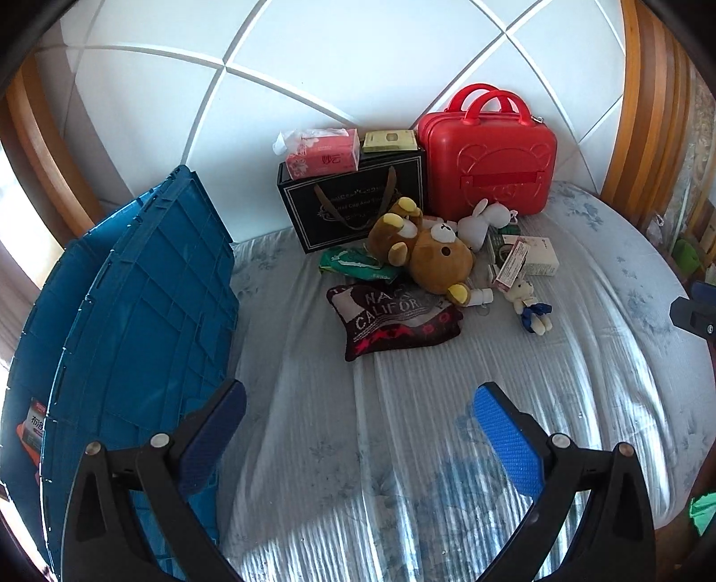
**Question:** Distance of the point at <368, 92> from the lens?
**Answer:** 439mm

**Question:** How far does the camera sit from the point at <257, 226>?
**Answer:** 659mm

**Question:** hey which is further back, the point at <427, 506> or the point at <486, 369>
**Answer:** the point at <486, 369>

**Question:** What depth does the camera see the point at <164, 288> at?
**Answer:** 257mm

